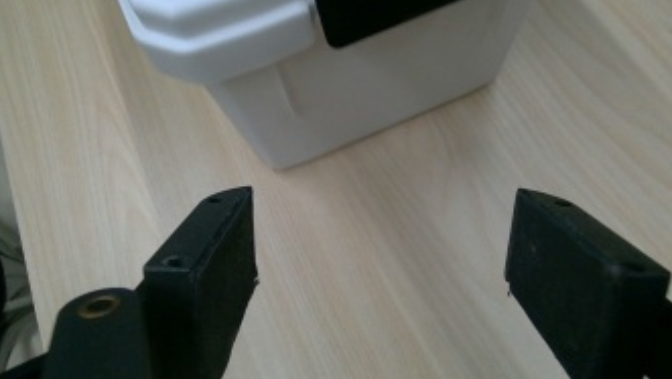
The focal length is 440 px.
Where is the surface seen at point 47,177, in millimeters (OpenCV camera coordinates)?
(-186, -8, 284)

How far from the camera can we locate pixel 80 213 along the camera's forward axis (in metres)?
0.272

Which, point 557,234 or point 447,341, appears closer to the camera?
point 557,234

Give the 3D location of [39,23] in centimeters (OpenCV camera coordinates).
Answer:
(-22.5, -12.6, 33.2)

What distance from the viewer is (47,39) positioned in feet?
1.068

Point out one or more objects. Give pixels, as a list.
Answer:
- white plastic lidded box [336,53]

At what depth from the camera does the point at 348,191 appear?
0.260m

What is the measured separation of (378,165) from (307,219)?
53 millimetres

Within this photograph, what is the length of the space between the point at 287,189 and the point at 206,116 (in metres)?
0.077

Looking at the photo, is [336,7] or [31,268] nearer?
[336,7]

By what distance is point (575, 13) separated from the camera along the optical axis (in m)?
0.288

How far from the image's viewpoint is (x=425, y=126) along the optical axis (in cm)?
27.0

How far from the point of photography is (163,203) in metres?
0.269

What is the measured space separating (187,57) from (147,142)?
0.164 meters

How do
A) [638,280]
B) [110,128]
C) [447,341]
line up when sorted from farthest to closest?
1. [110,128]
2. [447,341]
3. [638,280]

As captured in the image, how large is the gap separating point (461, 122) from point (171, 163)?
18.2 centimetres

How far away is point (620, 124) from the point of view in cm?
25.9

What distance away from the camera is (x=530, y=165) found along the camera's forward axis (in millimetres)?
256
